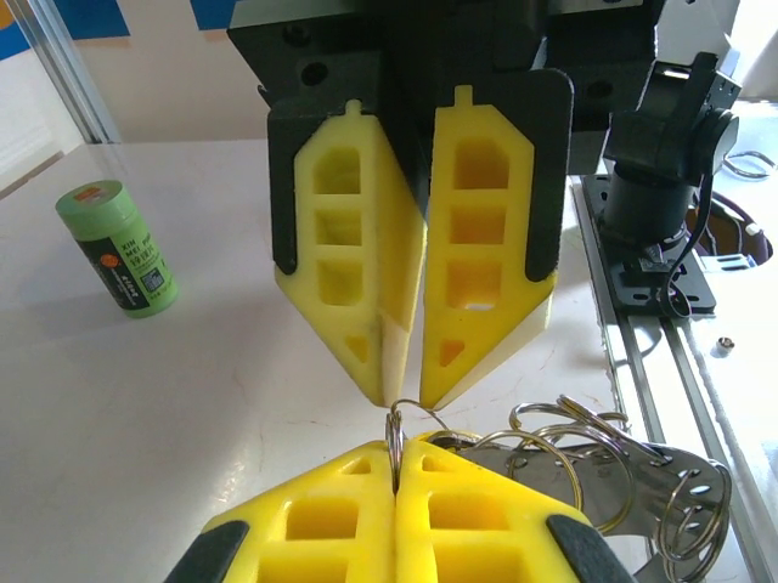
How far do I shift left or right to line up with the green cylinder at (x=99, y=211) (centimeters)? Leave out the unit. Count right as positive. -22
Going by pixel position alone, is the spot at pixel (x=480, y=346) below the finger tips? no
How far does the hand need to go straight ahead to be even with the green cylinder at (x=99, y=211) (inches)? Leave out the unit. 10
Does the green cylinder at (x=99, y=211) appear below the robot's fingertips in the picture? no
